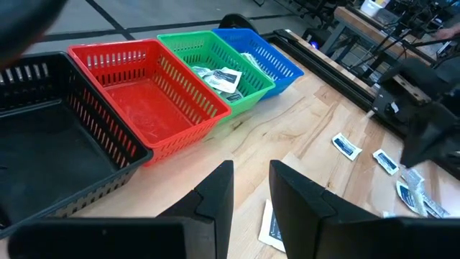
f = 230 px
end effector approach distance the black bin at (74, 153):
10.5 centimeters
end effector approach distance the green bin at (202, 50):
32.5 centimeters
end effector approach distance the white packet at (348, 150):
28.4 centimeters
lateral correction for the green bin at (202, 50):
left
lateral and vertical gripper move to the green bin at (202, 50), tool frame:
left 6.1 centimeters, up 5.1 centimeters
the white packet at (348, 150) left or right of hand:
right
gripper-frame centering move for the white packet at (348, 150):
right 19.9 centimeters, down 11.7 centimeters
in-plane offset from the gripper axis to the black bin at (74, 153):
left 16.2 centimeters, down 4.0 centimeters
